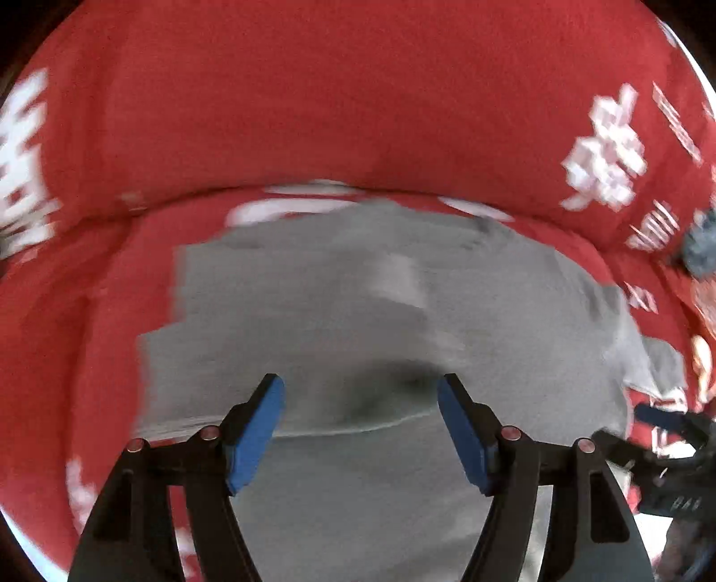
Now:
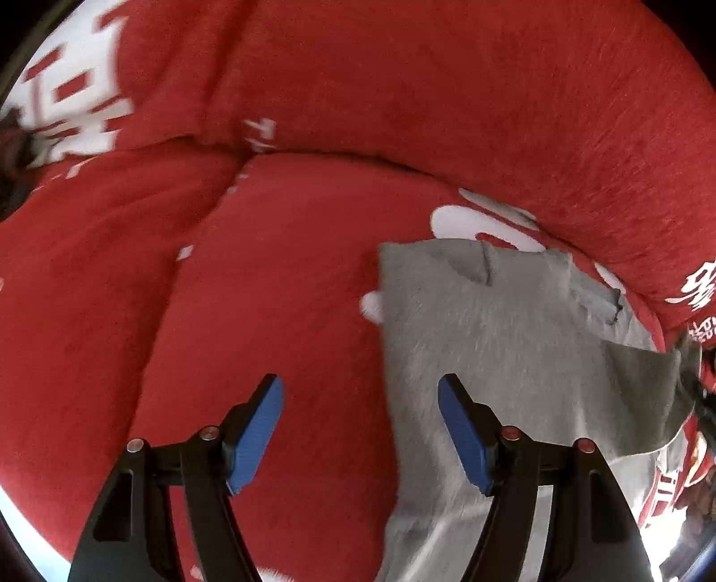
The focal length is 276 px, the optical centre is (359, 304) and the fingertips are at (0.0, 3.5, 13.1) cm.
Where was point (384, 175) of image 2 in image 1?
[220, 200]
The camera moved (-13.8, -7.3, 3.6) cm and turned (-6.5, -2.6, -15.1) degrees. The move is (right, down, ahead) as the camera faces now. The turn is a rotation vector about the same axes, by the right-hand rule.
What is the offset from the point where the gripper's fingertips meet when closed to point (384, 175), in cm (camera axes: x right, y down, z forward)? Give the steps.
Same point in image 1: (220, 200)
Lens distortion: too large to triangulate
Estimated depth: about 20.5 cm
Right of the camera: about 2.0 cm
Down from the camera: about -10.4 cm
Offset = (right, down, depth) - fingertips = (2.0, -10.4, 20.5) - (0.0, 3.5, 13.1) = (2.0, -13.9, 7.4) cm
Between the fingers? no
